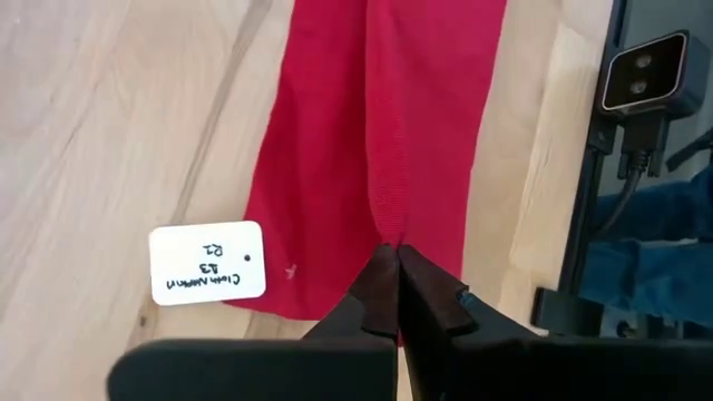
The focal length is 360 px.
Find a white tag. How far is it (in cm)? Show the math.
Location: (206, 262)
Opposite edges: (151, 267), (263, 258)
Apparent size = √((263 - 151)² + (267 - 258)²) = 112 px
Actual size ≈ 5.0 cm
Distance = focal length · actual size / apparent size = 360 · 5.0 / 112 = 16.1 cm
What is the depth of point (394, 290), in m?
0.075
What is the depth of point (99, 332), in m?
0.162
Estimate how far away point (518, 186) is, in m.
0.247
